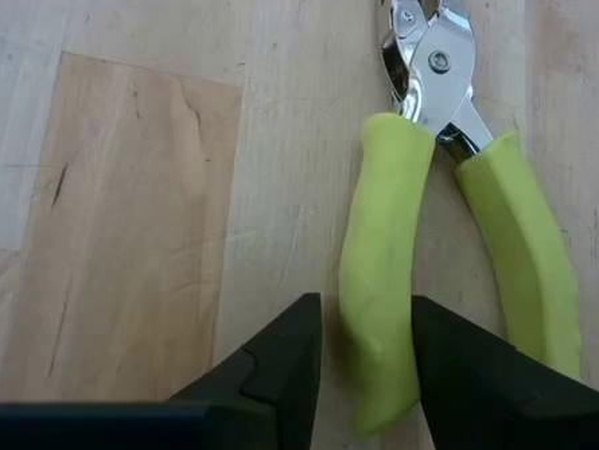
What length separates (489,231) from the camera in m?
0.12

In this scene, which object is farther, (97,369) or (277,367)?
(97,369)

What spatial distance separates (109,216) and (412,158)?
72 mm

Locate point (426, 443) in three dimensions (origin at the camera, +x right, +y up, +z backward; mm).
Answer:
(33, -57, -109)

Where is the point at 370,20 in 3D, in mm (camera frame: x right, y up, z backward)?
(21, 58, -125)

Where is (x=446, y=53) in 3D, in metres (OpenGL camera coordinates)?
(0.040, 0.047, -0.119)

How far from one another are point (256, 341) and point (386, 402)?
36 millimetres

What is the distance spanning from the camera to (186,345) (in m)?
0.10

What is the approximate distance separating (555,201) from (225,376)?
0.12 metres

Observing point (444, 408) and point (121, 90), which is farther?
point (121, 90)

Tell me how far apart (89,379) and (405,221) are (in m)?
0.08

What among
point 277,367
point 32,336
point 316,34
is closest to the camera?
point 277,367

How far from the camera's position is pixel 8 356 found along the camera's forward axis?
93 mm

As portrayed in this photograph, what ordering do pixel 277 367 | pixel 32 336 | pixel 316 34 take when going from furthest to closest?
pixel 316 34 → pixel 32 336 → pixel 277 367

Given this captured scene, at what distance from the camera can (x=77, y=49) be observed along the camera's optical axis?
105mm

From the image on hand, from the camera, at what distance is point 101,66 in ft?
0.35

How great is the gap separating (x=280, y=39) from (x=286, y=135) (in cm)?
2.7

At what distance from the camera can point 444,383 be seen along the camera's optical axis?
0.259 feet

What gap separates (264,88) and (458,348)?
79 mm

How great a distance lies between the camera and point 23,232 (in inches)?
3.82

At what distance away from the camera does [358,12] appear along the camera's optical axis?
124 millimetres

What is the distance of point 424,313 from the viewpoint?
0.09 meters

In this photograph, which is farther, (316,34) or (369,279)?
(316,34)
